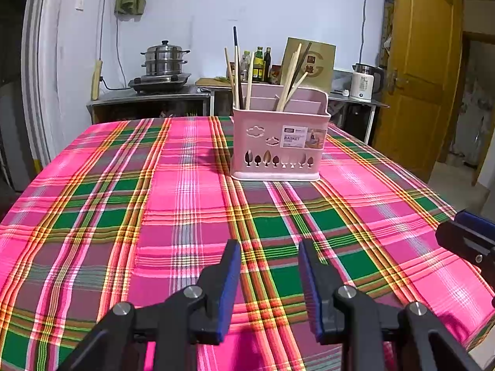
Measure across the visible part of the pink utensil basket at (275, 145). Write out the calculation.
Real size ≈ 13.9 cm
Edges: (233, 131), (325, 135)
Apparent size = √((325 − 233)² + (135 − 131)²) = 92 px
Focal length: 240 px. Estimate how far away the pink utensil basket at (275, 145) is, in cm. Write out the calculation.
Depth = focal length × real size ÷ apparent size = 240 × 13.9 ÷ 92 = 36.3 cm
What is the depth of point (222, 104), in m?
1.53
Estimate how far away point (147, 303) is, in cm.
16.8
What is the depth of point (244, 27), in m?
1.43
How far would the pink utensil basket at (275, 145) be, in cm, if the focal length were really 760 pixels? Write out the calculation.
Depth = focal length × real size ÷ apparent size = 760 × 13.9 ÷ 92 = 114.8 cm
